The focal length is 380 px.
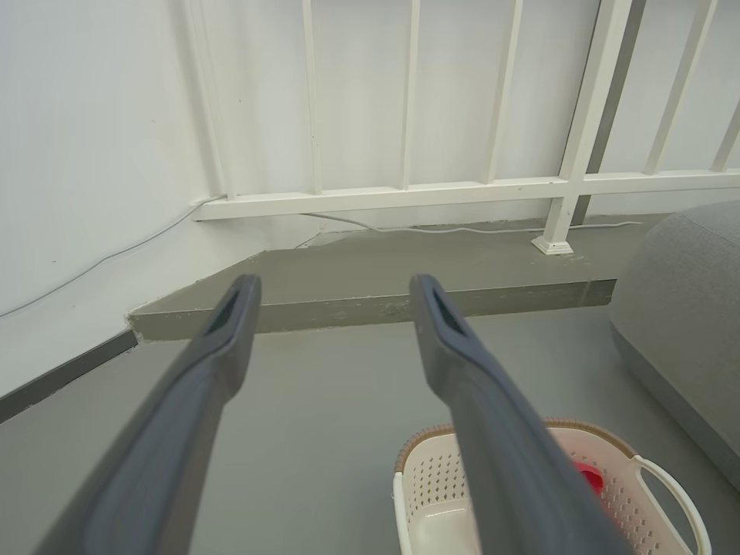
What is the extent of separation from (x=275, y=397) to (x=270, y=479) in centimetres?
15.2

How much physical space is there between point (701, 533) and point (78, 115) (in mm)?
950

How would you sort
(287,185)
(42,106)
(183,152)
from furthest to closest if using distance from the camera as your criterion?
(287,185) > (183,152) > (42,106)

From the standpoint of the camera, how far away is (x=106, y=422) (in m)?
0.60

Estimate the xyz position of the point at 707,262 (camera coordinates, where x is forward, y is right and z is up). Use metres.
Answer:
(0.544, 0.457, 0.021)

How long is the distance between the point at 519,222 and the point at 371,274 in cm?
50.1

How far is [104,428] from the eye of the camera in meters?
0.59

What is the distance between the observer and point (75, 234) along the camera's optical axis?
0.59 meters

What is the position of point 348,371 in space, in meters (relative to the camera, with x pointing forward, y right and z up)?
(0.731, -0.044, -0.181)

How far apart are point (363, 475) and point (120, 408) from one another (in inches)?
17.74

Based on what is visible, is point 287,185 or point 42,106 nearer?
point 42,106

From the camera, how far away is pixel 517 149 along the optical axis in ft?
3.55

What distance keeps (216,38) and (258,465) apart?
777mm

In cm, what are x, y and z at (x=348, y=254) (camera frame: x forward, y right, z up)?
(96.8, -5.8, 6.1)

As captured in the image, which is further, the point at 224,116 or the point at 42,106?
the point at 224,116

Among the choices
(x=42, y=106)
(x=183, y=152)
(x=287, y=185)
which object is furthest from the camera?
(x=287, y=185)

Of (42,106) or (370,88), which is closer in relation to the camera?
(42,106)

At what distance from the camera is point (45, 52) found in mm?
467

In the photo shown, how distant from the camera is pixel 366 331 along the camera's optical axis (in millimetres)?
828

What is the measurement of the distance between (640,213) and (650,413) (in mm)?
746

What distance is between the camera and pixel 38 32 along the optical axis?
0.45m

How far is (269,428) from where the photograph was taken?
2.030 feet

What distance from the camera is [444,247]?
99.9cm
